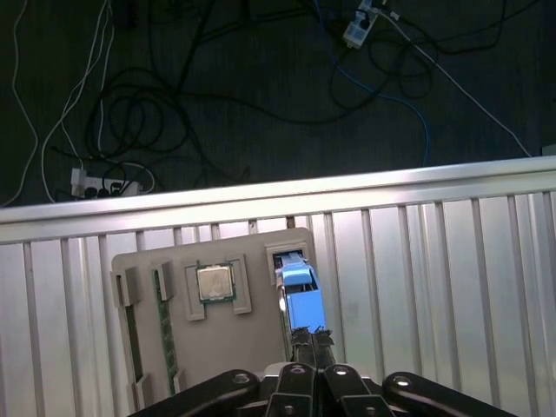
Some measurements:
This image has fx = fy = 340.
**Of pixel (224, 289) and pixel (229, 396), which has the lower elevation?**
pixel (224, 289)

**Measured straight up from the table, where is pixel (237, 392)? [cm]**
25.3

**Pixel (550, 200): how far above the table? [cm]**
0.0

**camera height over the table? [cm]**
36.0

